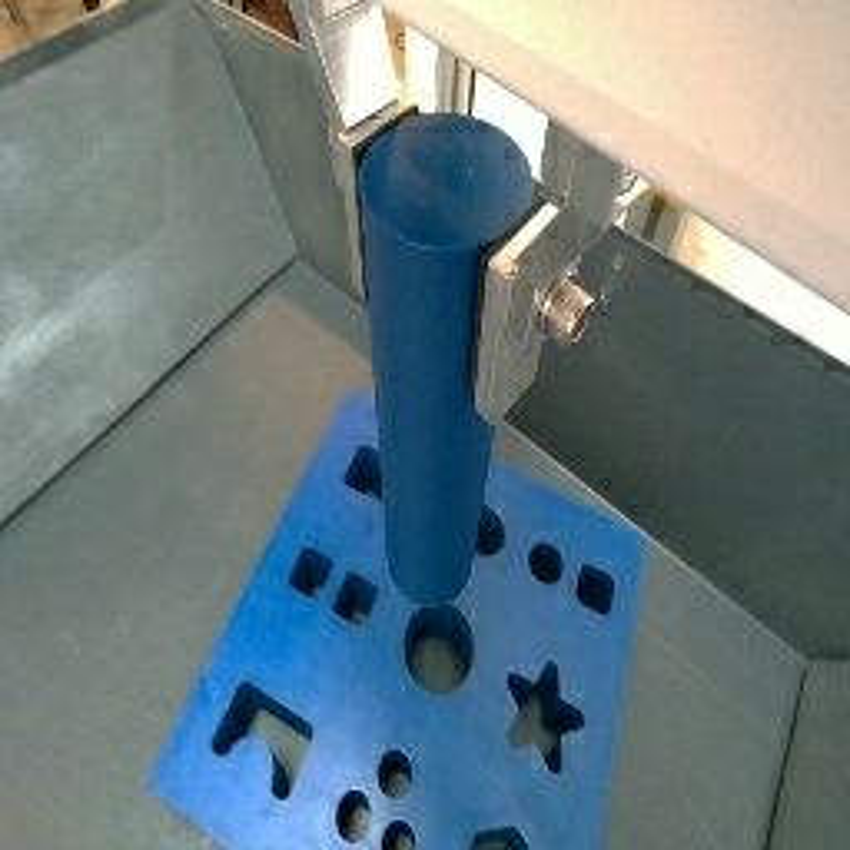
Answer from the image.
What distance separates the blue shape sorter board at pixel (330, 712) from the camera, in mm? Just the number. 294
